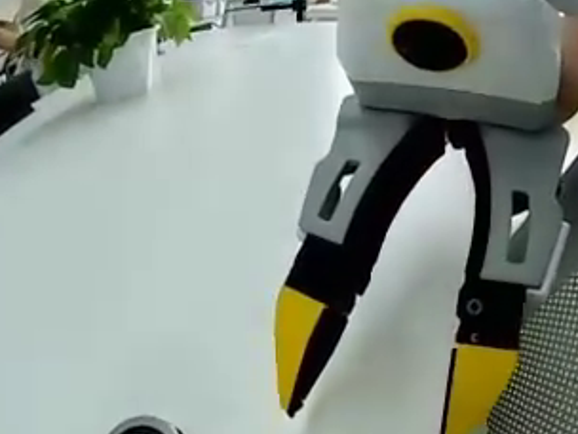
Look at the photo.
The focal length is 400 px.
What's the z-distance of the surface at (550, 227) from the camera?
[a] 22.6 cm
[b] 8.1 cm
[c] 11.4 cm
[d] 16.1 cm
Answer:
[c] 11.4 cm
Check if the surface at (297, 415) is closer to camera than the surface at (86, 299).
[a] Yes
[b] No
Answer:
[a] Yes
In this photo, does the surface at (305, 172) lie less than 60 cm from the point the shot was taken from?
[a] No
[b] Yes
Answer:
[b] Yes
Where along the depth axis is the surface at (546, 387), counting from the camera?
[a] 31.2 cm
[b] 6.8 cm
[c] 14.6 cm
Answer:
[c] 14.6 cm
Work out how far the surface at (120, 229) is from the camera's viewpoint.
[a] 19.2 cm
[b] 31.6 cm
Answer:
[b] 31.6 cm
